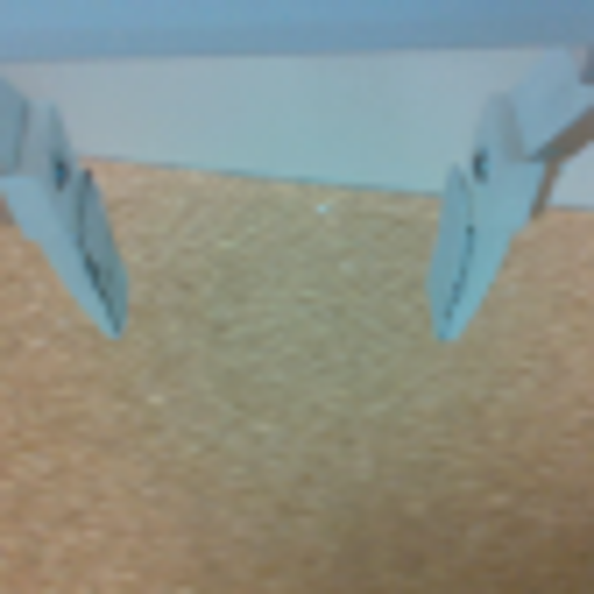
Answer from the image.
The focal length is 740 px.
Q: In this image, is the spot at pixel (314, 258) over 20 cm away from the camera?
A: Yep.
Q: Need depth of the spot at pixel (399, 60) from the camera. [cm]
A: 41.3 cm.
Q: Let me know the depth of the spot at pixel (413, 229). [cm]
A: 45.3 cm.
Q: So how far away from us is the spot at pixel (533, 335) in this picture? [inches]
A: 16.0 in.
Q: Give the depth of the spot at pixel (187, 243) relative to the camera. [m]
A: 0.449 m.
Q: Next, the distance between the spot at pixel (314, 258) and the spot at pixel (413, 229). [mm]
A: 64 mm.
